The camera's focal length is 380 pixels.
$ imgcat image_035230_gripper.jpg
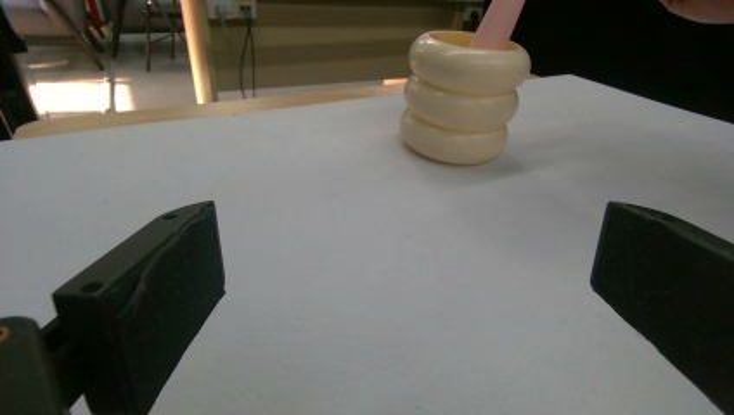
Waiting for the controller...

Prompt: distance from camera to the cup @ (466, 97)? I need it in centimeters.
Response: The cup @ (466, 97) sits about 30.5 cm away.

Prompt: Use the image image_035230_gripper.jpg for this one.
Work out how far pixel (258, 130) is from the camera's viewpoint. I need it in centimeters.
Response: Somewhere near 37.1 cm.

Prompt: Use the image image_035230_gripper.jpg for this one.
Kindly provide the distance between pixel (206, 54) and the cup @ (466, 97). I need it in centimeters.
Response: The distance is about 138.8 cm.

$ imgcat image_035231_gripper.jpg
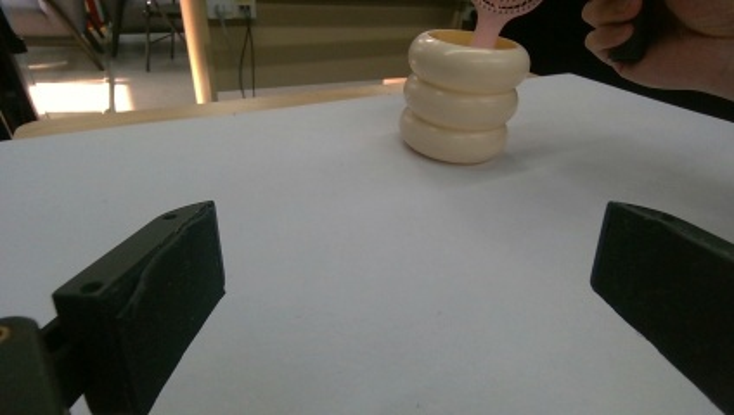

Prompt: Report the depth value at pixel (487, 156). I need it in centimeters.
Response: Close to 33.6 cm.

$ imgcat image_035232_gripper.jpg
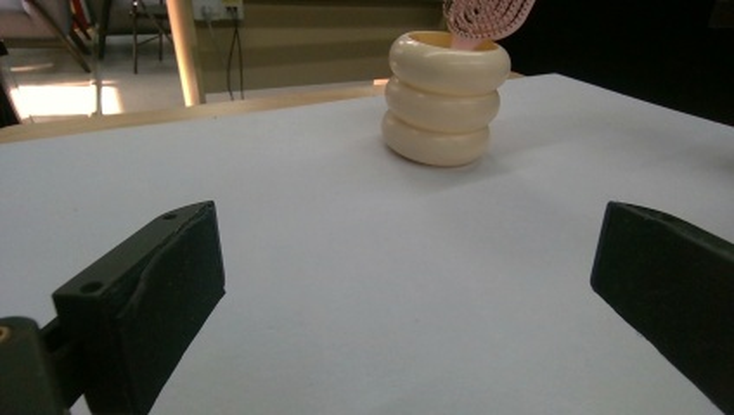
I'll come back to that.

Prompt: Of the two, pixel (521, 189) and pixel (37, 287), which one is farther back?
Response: Pixel (521, 189), it's more distant.

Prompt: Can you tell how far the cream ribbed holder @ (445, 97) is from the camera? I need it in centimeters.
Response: It's about 30.2 cm away.

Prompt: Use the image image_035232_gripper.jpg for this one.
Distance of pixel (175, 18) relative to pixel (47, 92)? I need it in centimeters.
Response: About 150.4 cm apart.

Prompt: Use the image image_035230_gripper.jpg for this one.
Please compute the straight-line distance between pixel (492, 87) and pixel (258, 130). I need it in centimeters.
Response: Somewhere around 22.0 cm.

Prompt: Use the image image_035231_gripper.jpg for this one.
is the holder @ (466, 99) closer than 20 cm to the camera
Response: No.

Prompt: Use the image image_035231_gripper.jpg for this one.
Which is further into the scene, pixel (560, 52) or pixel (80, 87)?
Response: It's pixel (80, 87).

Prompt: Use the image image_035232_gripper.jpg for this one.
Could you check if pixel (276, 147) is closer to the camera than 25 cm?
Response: No.

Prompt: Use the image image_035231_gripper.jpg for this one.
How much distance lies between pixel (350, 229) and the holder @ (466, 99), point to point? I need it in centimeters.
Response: roughly 14.7 cm

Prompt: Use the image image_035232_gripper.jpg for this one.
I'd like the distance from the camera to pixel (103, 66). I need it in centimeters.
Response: I'd estimate 280.7 cm.

